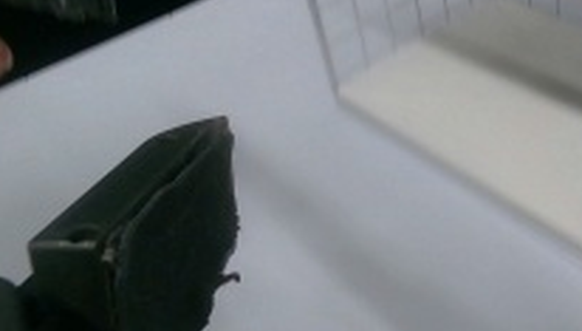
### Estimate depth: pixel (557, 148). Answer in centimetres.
30.7cm

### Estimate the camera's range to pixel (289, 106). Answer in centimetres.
42.2cm

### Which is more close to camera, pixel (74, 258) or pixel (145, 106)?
Pixel (74, 258)

